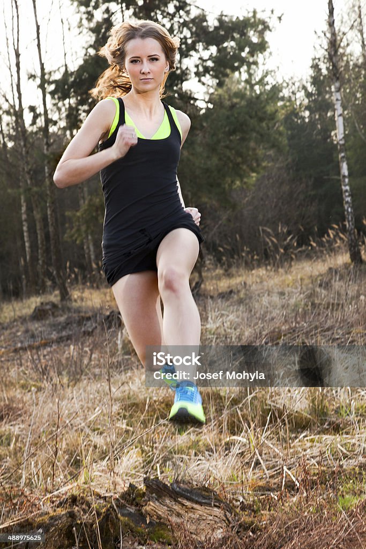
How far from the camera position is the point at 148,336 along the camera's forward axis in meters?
2.77

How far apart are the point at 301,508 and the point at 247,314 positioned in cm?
401

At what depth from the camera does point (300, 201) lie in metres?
22.1

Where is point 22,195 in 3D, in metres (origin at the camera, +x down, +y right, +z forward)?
(-2.17, -4.42, 14.65)

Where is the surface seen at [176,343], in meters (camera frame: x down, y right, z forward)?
(0.30, -0.03, 2.30)

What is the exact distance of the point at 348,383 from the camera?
12.2ft

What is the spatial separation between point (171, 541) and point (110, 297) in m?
8.73

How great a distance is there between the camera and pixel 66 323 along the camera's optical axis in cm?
964

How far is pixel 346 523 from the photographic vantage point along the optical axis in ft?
6.03

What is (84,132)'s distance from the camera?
8.18 ft

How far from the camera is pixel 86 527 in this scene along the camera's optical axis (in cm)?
187

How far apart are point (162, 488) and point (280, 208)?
20.0 meters

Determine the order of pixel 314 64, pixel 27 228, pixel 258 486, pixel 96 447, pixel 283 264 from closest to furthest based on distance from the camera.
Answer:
pixel 258 486, pixel 96 447, pixel 283 264, pixel 27 228, pixel 314 64

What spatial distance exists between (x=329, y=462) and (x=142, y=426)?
1329 millimetres

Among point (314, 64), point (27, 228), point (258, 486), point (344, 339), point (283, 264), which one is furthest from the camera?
point (314, 64)

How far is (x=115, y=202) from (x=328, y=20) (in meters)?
9.40

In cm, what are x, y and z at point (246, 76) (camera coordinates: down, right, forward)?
(-643, 207, 1734)

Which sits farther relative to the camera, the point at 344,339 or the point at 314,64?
the point at 314,64

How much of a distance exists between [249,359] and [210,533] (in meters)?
2.50

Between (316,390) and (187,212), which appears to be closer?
(187,212)

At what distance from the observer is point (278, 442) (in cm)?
293

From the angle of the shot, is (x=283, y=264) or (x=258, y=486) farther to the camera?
(x=283, y=264)

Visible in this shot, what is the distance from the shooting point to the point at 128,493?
2096 mm
